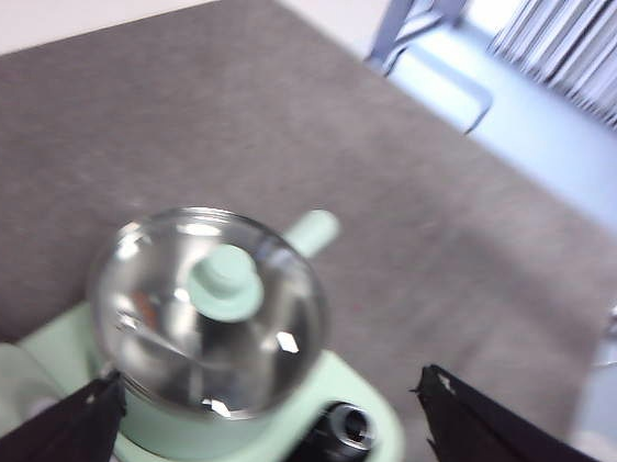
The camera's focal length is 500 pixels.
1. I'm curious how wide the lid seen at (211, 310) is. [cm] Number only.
15.8
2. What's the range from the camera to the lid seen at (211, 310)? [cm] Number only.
30.4
